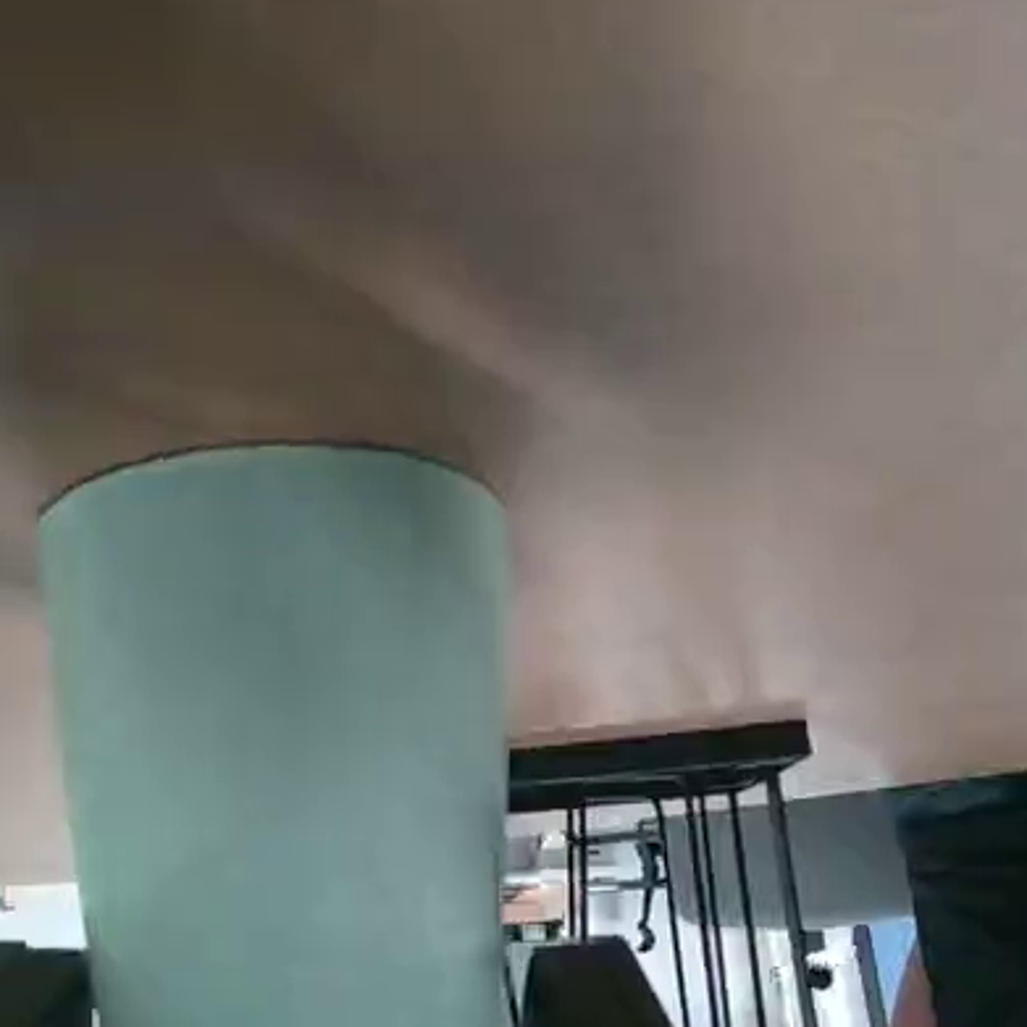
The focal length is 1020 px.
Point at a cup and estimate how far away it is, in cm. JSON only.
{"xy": [277, 765], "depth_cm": 12.6}
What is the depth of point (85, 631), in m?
0.140
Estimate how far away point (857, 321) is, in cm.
11.7
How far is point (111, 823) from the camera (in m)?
0.133
